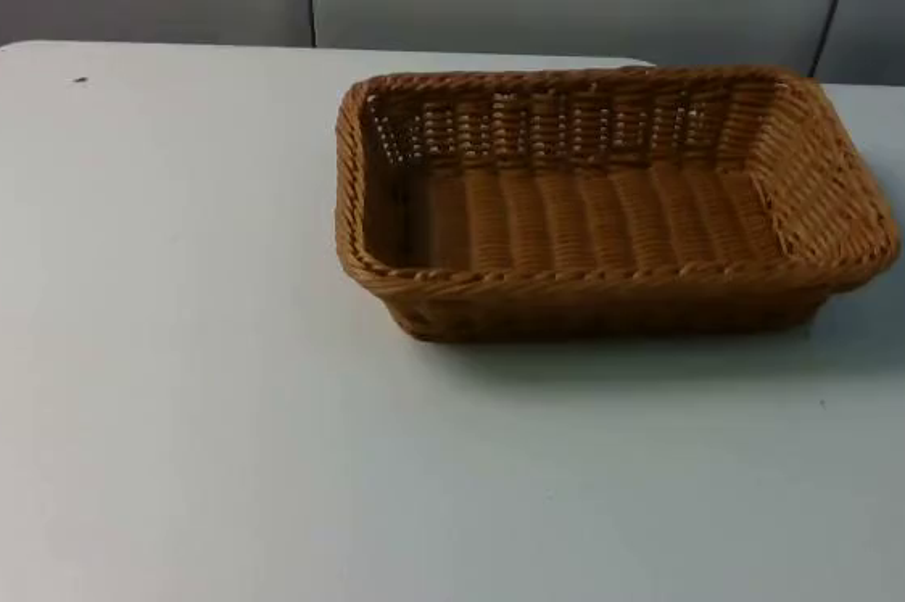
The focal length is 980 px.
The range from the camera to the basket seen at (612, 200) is 64.4 cm.
